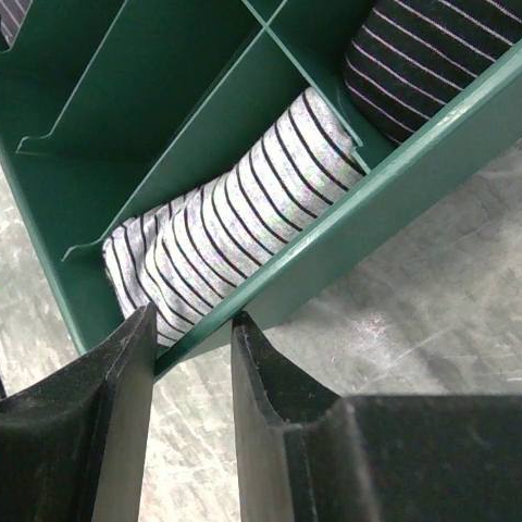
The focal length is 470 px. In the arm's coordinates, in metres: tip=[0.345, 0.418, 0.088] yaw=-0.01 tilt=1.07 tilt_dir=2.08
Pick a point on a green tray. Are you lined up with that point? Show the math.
Green tray: pixel (137, 87)
Where the gripper would land, going straight down: (281, 306)
Gap right in the image ≈ -0.060 m
Gap up in the image ≈ 0.094 m
Image right, in the arm's axes = (cos(yaw), sin(yaw)) = (cos(-0.01), sin(-0.01)) = (1.000, -0.010)
Image up, in the arm's axes = (-sin(yaw), cos(yaw)) = (0.010, 1.000)
Move = gap right * image right + gap up * image up = -0.060 * (1.000, -0.010) + 0.094 * (0.010, 1.000) = (-0.059, 0.095) m
Target = tip + move = (0.345, 0.418) + (-0.059, 0.095) = (0.286, 0.513) m
Length of the move = sqrt((-0.059)^2 + 0.095^2) = 0.112 m
Lined up (within 0.02 m)? 0.112 >= 0.02, so no
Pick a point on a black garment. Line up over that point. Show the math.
Black garment: pixel (429, 42)
Where the gripper would land, going straight down: (281, 306)
Gap right in the image ≈ 0.064 m
Gap up in the image ≈ 0.077 m
Image right, in the arm's axes = (cos(yaw), sin(yaw)) = (cos(-0.01), sin(-0.01)) = (1.000, -0.010)
Image up, in the arm's axes = (-sin(yaw), cos(yaw)) = (0.010, 1.000)
Move = gap right * image right + gap up * image up = 0.064 * (1.000, -0.010) + 0.077 * (0.010, 1.000) = (0.065, 0.076) m
Target = tip + move = (0.345, 0.418) + (0.065, 0.076) = (0.410, 0.494) m
Length of the move = sqrt(0.065^2 + 0.076^2) = 0.100 m
Lined up before moving (within 0.02 m)? 0.100 >= 0.02, so no
